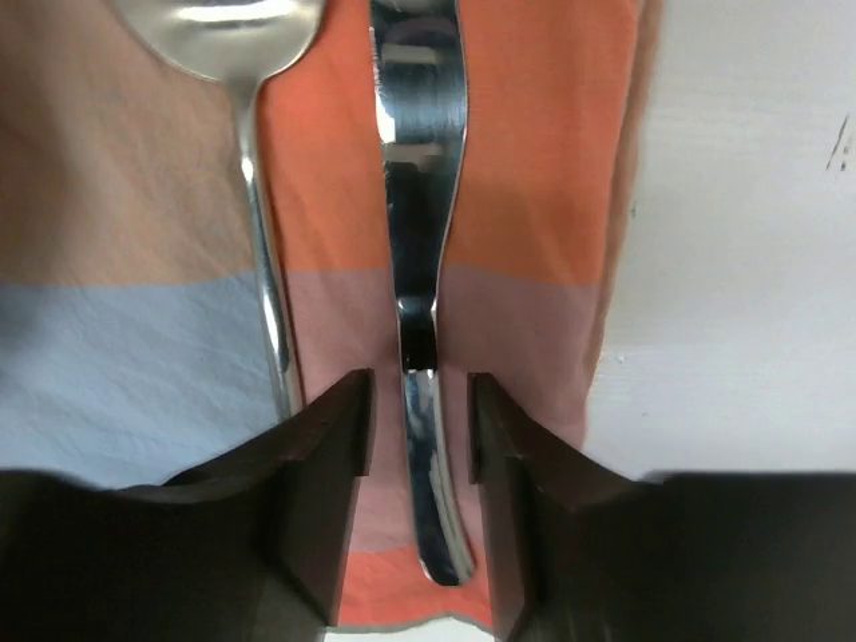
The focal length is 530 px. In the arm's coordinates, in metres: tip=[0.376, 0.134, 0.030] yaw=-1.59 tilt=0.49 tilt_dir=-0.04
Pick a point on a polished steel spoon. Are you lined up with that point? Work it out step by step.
Polished steel spoon: pixel (233, 43)
Going straight down, the gripper lands at: (419, 380)
Offset right in the image ≈ -0.041 m
Offset up in the image ≈ 0.087 m
Image right, in the arm's axes = (cos(yaw), sin(yaw)) = (cos(-1.59), sin(-1.59)) = (-0.019, -1.000)
Image up, in the arm's axes = (-sin(yaw), cos(yaw)) = (1.000, -0.019)
Move = offset right × image right + offset up × image up = -0.041 × (-0.019, -1.000) + 0.087 × (1.000, -0.019) = (0.088, 0.039) m
Goal = tip + move = (0.376, 0.134) + (0.088, 0.039) = (0.464, 0.173) m
Length of the move = √(0.088² + 0.039²) = 0.096 m
Lined up (within 0.02 m)? 0.096 ≥ 0.02, so no
